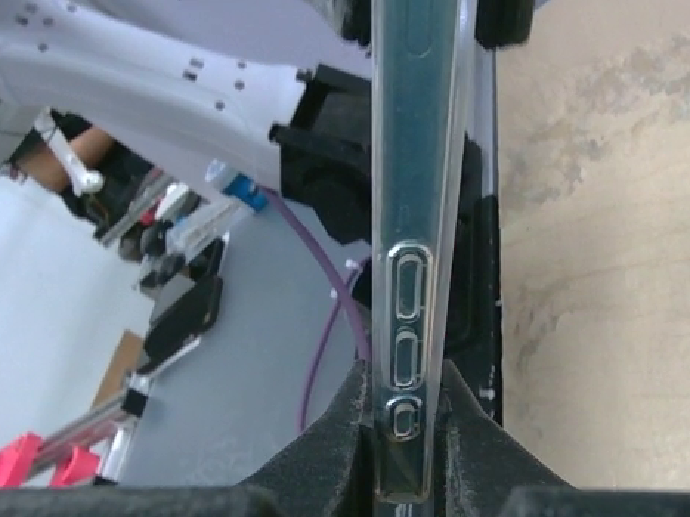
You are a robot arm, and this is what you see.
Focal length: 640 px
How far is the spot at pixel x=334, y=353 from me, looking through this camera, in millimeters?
Depth: 512 mm.

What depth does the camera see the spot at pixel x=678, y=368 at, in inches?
Somewhere near 11.2 in.

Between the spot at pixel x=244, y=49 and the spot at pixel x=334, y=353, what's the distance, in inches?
approx 14.9 in

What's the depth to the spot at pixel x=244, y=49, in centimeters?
Roughly 72.3 cm.

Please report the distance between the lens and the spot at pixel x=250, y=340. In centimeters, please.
Looks like 65.2 cm.

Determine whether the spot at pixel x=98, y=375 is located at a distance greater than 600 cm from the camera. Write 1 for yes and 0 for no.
0

